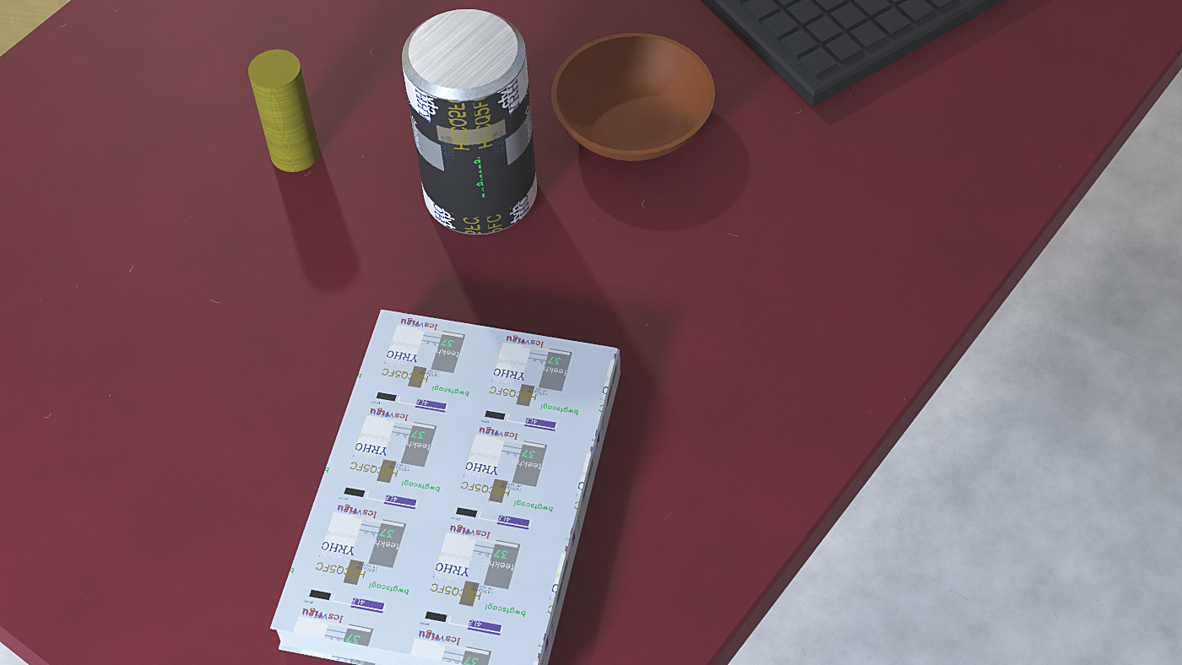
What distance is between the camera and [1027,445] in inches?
71.64

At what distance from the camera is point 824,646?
1700mm

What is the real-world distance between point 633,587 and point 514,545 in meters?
0.07

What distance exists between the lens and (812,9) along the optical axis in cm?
111.3

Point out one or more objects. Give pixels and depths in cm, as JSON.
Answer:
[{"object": "bowl", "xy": [632, 95], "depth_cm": 109.4}]

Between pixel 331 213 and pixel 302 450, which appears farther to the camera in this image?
pixel 331 213

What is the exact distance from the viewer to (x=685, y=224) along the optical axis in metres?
1.04

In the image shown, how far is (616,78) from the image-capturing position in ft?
3.60

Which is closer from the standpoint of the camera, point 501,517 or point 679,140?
point 501,517

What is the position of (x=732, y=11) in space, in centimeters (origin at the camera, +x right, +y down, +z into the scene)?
(8.7, -19.9, 111.8)

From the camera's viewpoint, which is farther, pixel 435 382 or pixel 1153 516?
pixel 1153 516

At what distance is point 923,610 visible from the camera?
1718 millimetres

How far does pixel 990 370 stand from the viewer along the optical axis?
1872 millimetres

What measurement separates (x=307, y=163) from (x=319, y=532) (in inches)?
10.32

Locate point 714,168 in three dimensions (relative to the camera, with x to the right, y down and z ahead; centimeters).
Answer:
(7.3, -9.7, 106.5)

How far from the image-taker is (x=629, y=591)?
2.980ft

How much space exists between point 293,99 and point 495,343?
0.19 meters

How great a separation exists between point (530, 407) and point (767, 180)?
0.22m
